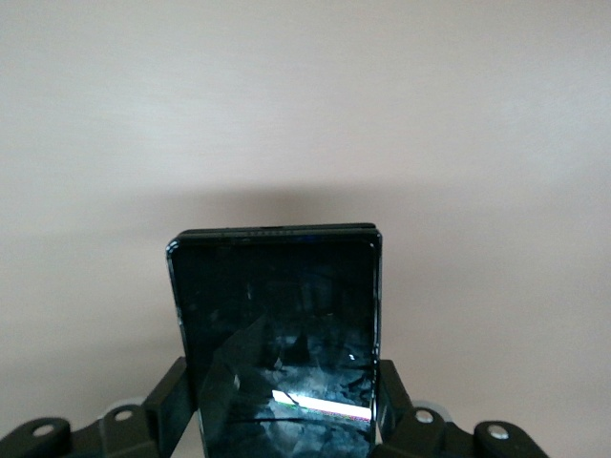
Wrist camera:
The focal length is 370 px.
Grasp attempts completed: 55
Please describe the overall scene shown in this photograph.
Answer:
A dark, glossy, phone-like device with rounded corners stands between two black gripper fingers at the bottom of the view. Its surface is smudged and shows a bright streak of reflected light. The background is a plain, pale surface with soft shadows.
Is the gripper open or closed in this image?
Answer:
The gripper's fingers are apart, with a dark device between them, so it is not fully closed.
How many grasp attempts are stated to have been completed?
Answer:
A total of 55 grasp attempts have been completed.
Measure how far pixel (313, 68) and the slim black phone at (276, 334) are from each other. Answer in mm. No need to be exact. Write numbers in words.
Answer:
One hundred sixty-six millimetres.
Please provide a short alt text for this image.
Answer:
Black glossy device between gripper jaws
